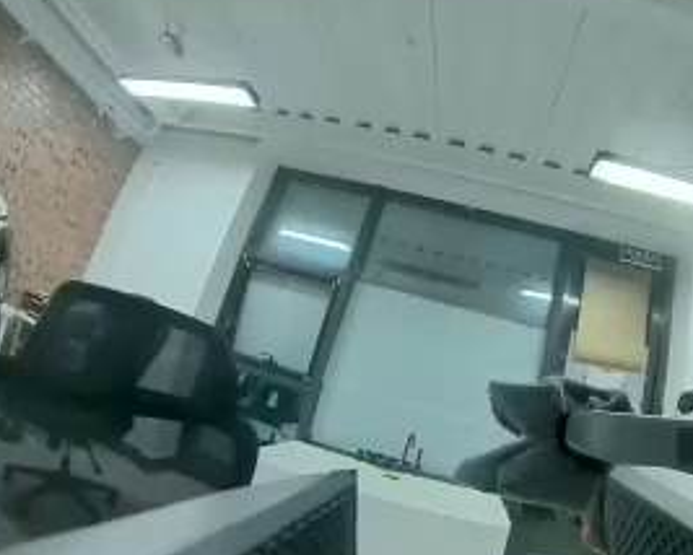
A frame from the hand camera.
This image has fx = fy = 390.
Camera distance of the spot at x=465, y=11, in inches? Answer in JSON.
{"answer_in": 70}
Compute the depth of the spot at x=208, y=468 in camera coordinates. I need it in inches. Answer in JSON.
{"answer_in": 28}
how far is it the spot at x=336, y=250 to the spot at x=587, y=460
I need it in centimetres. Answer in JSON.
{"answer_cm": 338}
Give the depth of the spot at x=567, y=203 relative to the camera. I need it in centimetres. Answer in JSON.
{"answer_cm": 269}
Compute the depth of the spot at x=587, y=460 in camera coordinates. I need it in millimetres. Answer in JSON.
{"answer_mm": 167}
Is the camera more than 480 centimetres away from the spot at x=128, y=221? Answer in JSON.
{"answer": false}
